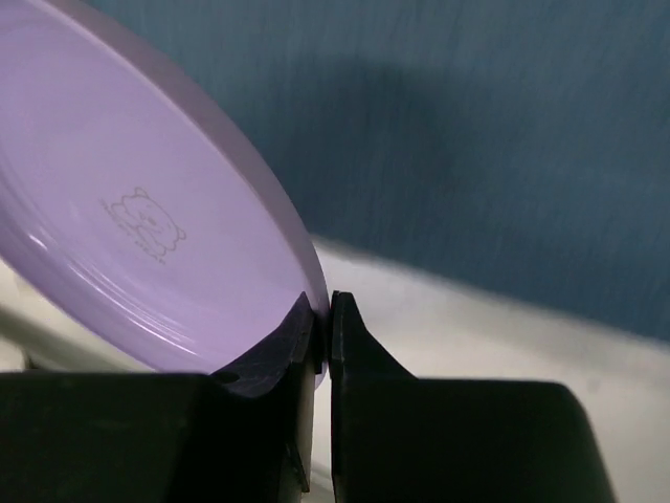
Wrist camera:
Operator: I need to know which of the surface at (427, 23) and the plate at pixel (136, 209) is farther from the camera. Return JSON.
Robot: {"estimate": "surface at (427, 23)"}
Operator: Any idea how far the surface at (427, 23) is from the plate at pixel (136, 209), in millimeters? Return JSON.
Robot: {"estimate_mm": 176}
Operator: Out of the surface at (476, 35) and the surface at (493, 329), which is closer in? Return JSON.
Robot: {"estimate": "surface at (476, 35)"}
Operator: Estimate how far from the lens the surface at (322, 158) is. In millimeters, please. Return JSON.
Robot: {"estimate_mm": 267}
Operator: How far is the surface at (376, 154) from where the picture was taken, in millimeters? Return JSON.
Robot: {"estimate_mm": 252}
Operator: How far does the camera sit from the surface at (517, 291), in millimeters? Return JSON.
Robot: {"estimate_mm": 242}
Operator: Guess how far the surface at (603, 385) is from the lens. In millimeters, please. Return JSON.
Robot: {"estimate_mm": 241}
